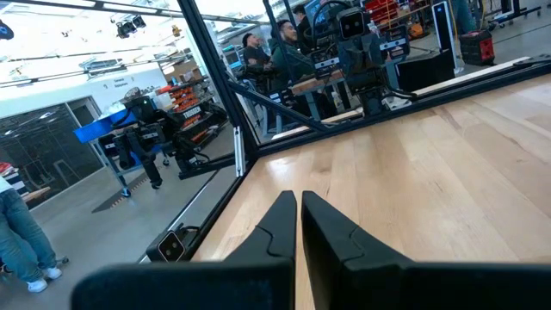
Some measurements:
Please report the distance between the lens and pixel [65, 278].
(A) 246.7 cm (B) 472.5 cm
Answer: A
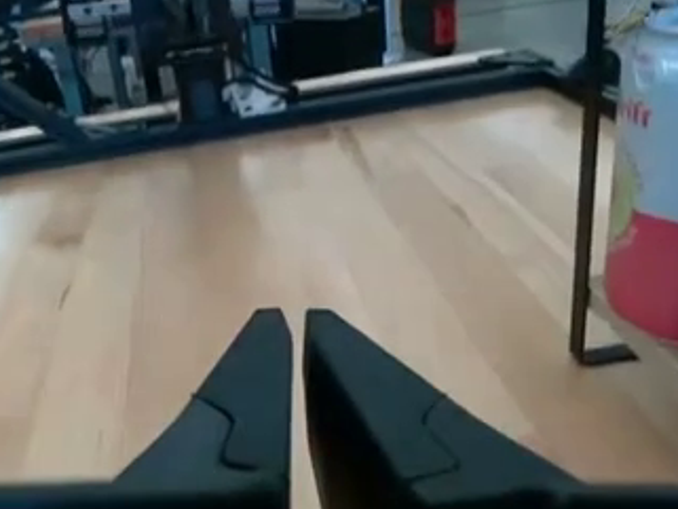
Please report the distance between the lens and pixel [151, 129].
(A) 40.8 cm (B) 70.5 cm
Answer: B
